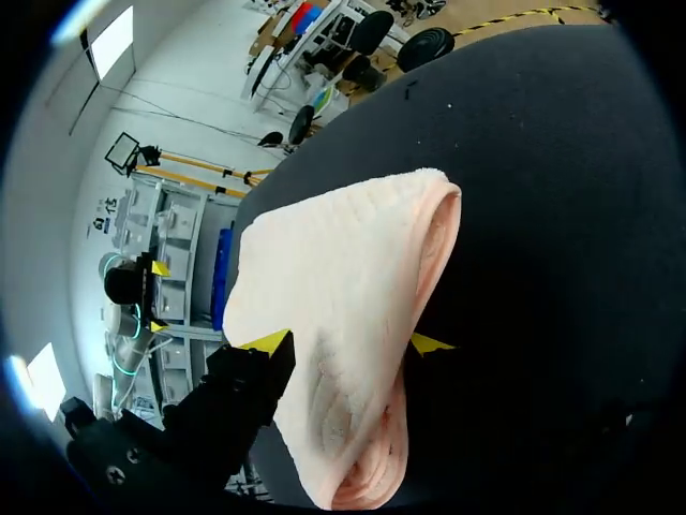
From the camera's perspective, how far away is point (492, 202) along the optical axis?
91mm

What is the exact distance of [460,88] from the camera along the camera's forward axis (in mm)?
106

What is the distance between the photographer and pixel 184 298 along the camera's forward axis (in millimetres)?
1535

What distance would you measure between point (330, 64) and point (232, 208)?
2.04 meters

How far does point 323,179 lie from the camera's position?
0.23 metres

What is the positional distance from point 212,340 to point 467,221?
2310mm

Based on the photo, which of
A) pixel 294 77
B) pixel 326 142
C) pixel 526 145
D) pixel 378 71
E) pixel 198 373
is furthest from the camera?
pixel 294 77

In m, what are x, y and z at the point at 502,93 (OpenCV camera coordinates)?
(0.089, -0.094, 0.082)

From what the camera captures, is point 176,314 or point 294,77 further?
point 294,77

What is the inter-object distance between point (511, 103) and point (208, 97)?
9.223ft

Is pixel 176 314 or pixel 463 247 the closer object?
pixel 463 247

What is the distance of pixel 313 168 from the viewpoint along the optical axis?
259 mm

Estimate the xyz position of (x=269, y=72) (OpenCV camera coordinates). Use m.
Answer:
(-0.654, -1.517, 1.329)

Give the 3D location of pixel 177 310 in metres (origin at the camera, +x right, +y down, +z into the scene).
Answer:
(-1.461, 0.470, 1.482)

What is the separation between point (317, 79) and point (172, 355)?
3199 millimetres

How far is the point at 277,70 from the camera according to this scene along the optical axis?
1.31 m

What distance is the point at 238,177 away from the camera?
2016 millimetres

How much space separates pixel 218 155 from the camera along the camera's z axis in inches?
73.48

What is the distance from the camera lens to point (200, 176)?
179.5 cm

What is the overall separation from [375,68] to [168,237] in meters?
2.28

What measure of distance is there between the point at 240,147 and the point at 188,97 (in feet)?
3.18

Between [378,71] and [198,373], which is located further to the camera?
[198,373]

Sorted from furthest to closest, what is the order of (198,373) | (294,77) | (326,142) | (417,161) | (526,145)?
1. (294,77)
2. (198,373)
3. (326,142)
4. (417,161)
5. (526,145)
